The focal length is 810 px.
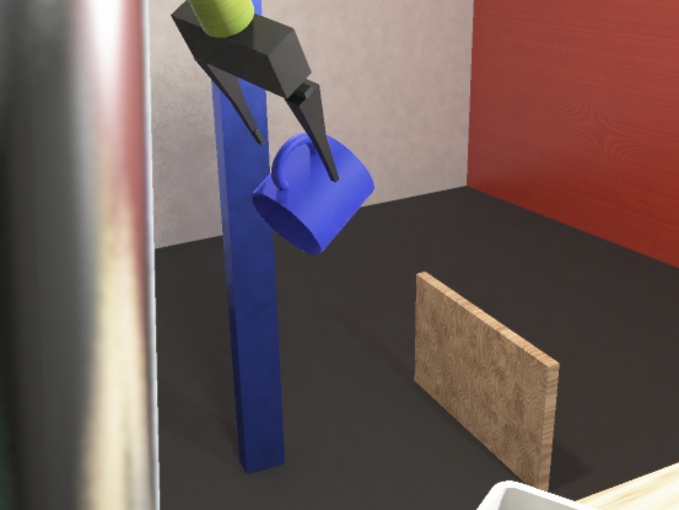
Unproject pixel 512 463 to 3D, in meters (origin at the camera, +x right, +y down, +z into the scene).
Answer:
(0.427, 0.513, 1.995)

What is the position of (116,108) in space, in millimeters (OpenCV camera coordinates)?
(-64, -42, 235)

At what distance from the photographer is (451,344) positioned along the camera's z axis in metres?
2.174

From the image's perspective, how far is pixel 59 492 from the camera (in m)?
0.235

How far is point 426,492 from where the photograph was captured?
1943 millimetres

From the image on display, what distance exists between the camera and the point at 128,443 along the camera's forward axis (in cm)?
25.2

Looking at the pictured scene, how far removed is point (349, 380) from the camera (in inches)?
95.81

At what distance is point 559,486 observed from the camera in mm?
1951

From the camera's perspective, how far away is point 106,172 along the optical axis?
9.18 inches

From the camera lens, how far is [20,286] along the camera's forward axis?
0.223 metres

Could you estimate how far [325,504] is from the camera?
1.912m

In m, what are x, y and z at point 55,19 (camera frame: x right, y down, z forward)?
(-0.075, -0.063, 0.218)
